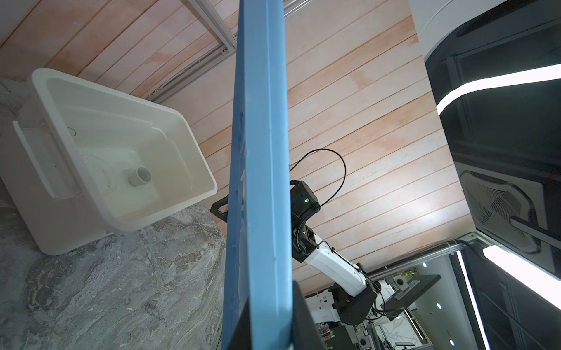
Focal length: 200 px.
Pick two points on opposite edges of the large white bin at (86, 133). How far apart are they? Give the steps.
True size ≈ 23.5 cm
Opposite edges: (57, 71), (132, 232)
Size in the image = √((132 − 57)² + (232 − 71)²) = 178 px
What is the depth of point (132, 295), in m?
0.408
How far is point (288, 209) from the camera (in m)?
0.068
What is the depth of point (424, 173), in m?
0.754
